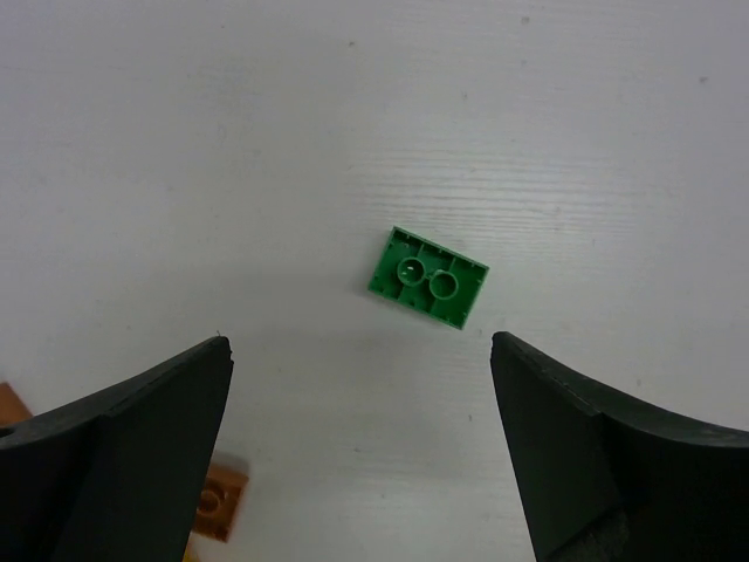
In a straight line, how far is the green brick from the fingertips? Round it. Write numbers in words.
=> Eight centimetres
